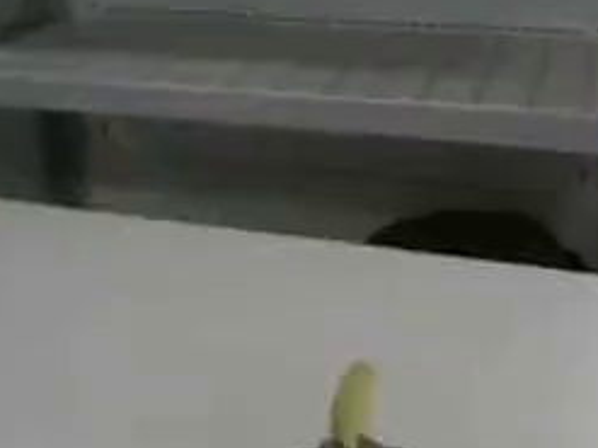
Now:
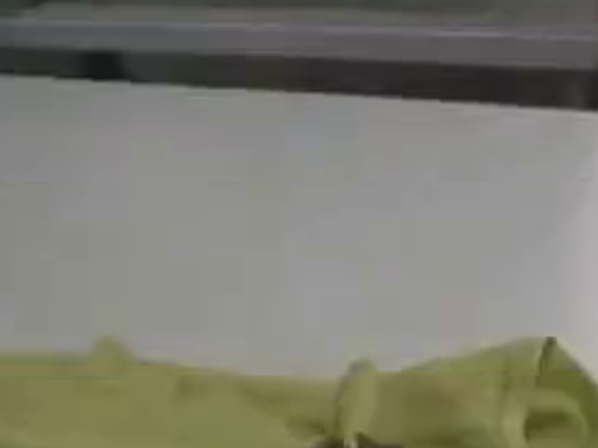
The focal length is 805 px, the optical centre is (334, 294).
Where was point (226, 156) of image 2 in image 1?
[140, 375]
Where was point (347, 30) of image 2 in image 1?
[339, 94]
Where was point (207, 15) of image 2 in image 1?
[173, 68]
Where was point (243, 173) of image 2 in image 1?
[161, 422]
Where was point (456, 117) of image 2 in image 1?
[501, 293]
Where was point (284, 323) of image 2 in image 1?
out of view
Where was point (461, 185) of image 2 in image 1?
out of view
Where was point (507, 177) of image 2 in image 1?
out of view
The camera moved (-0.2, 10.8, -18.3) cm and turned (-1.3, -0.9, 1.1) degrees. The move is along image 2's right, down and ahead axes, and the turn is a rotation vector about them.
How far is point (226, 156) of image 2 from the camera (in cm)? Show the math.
Same point in image 1: (140, 375)
Lens distortion: small
With the camera's turn undone = (140, 375) rotated by (1.3, 0.9, -1.1) degrees = (155, 360)
Disparity in y = 360 − 156 = 204 px
Pixels from centre = 360 − 294 = 66 px
Depth = (focal length × move down − pixels from centre × move ahead) / disparity = (805 × 10.8 − 66 × (-18.3)) / 204 = (8694 − (-1207.8)) / 204 = 9901.8 / 204 = 48.5 cm
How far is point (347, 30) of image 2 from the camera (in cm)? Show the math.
Same point in image 1: (339, 94)
Lens distortion: small
With the camera's turn undone = (339, 94) rotated by (1.3, 0.9, -1.1) degrees = (348, 74)
Disparity in y = 74 − 30 = 44 px
Pixels from centre = 74 − 294 = -220 px
Depth = (focal length × move down − pixels from centre × move ahead) / disparity = (805 × 10.8 − (-220) × (-18.3)) / 44 = (8694 − 4026) / 44 = 4668 / 44 = 106.1 cm
